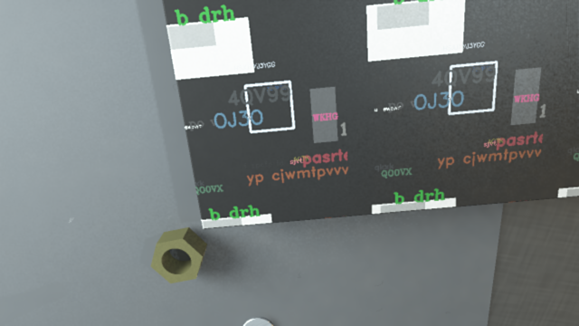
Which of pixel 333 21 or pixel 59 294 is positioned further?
pixel 59 294

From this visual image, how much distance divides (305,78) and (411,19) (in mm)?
51

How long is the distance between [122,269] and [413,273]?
0.570ft

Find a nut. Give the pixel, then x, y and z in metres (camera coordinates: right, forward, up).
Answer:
(173, 264), at (-0.067, 0.212, -0.058)

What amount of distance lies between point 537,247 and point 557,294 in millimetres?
38

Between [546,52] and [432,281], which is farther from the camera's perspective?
[432,281]

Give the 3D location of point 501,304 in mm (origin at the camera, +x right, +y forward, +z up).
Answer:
(132, 230, -88)

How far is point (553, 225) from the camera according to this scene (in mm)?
214

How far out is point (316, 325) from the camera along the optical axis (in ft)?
0.77

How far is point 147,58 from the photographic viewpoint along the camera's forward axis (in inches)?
7.24

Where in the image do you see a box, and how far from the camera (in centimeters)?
(374, 104), 16.8 centimeters

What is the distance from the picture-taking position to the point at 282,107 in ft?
0.55

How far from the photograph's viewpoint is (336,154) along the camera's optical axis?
0.17 m

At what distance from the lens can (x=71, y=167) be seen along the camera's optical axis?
20.1cm

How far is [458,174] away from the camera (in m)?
0.18

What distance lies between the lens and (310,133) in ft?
0.56

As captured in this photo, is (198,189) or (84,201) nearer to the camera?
(198,189)

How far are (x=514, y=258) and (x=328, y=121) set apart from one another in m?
0.15

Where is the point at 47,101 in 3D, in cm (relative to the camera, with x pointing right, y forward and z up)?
(-12.4, 19.0, 3.1)
